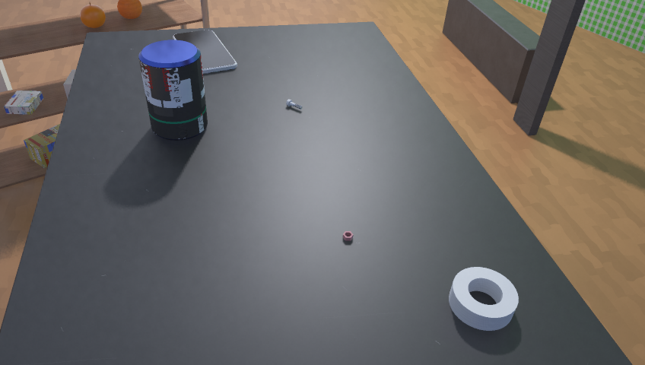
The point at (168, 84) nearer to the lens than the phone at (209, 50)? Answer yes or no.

Yes.

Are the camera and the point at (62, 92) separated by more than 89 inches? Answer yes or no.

No.

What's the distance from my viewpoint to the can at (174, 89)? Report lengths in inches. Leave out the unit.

25.1

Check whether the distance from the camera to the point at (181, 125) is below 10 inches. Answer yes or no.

No.

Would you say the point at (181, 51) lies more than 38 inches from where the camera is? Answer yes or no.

No.

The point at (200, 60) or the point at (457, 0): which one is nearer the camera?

point at (200, 60)

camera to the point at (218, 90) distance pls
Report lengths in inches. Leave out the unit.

31.3

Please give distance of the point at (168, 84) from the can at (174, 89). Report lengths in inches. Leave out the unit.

0.4

